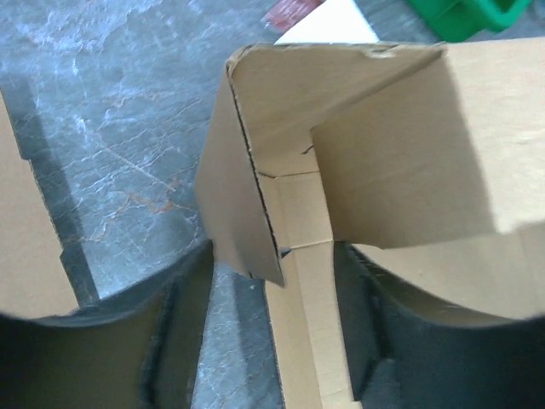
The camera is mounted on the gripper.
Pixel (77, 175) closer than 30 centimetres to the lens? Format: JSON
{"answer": true}

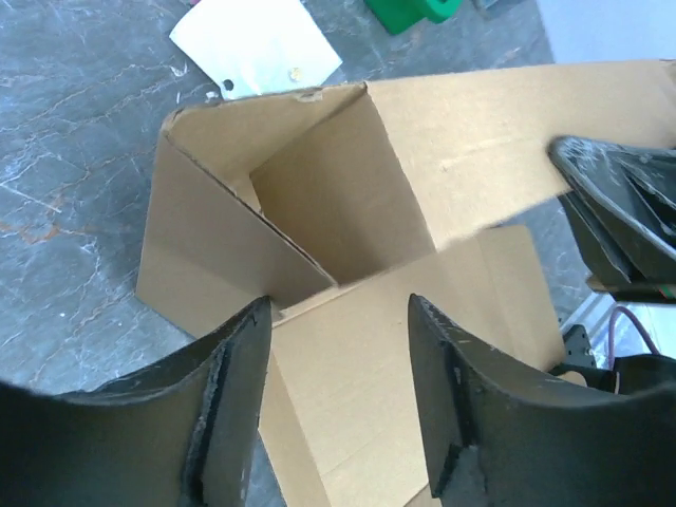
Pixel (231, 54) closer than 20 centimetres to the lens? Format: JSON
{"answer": false}

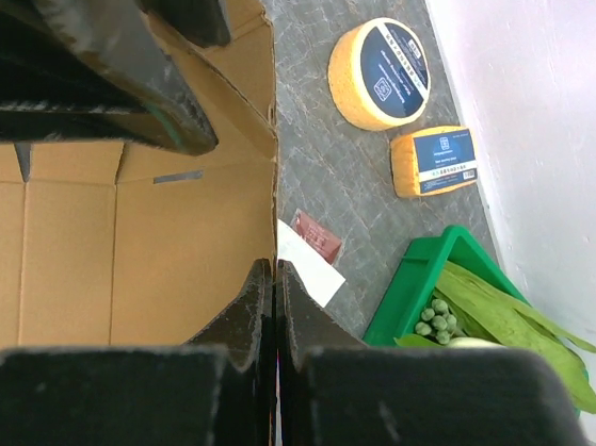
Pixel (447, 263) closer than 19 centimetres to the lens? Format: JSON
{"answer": false}

